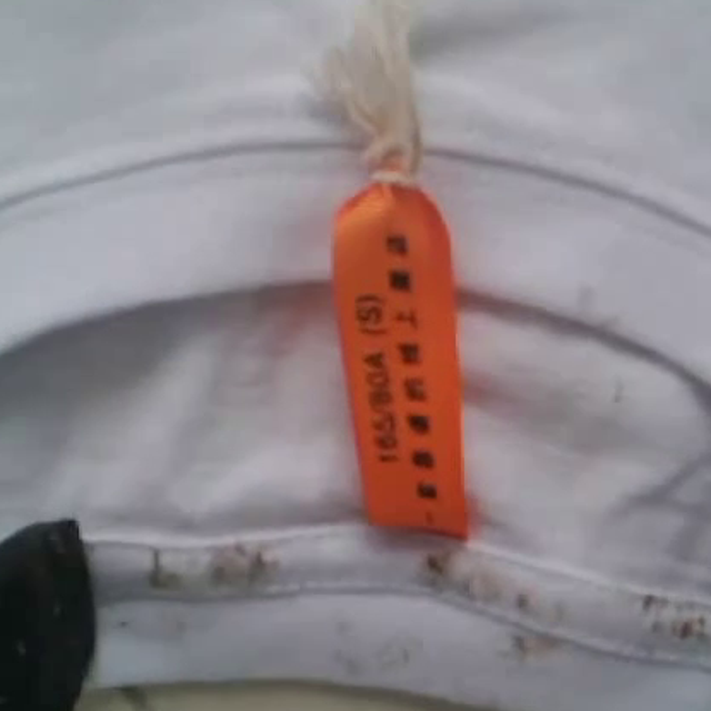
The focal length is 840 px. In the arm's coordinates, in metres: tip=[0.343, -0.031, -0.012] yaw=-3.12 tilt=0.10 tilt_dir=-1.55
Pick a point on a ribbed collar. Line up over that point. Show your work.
Ribbed collar: at (427, 578)
Spot straight below the gripper: (417, 566)
Offset right in the picture ~ 0.002 m
Offset up in the picture ~ -0.002 m
Picture right, in the arm's axes = (cos(yaw), sin(yaw)) = (cos(-3.12), sin(-3.12)) = (-1.000, -0.022)
Picture up, in the arm's axes = (-sin(yaw), cos(yaw)) = (0.022, -1.000)
Move = offset right * picture right + offset up * picture up = 0.002 * (-1.000, -0.022) + (-0.002) * (0.022, -1.000) = (-0.002, 0.002) m
New position = tip + move = (0.343, -0.031) + (-0.002, 0.002) = (0.341, -0.029) m
Length of the move = sqrt((-0.002)**2 + 0.002**2) = 0.003 m
Lined up to begin with (within 0.02 m)? 0.003 < 0.02, so yes
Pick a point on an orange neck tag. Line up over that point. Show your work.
Orange neck tag: at (405, 360)
Spot straight below the gripper: (417, 566)
Offset right in the picture ~ -0.001 m
Offset up in the picture ~ 0.032 m
Picture right, in the arm's axes = (cos(yaw), sin(yaw)) = (cos(-3.12), sin(-3.12)) = (-1.000, -0.022)
Picture up, in the arm's axes = (-sin(yaw), cos(yaw)) = (0.022, -1.000)
Move = offset right * picture right + offset up * picture up = -0.001 * (-1.000, -0.022) + 0.032 * (0.022, -1.000) = (0.002, -0.032) m
New position = tip + move = (0.343, -0.031) + (0.002, -0.032) = (0.345, -0.063) m
Length of the move = sqrt(0.002**2 + (-0.032)**2) = 0.032 m
Lined up to begin with (within 0.02 m)? 0.032 >= 0.02, so no
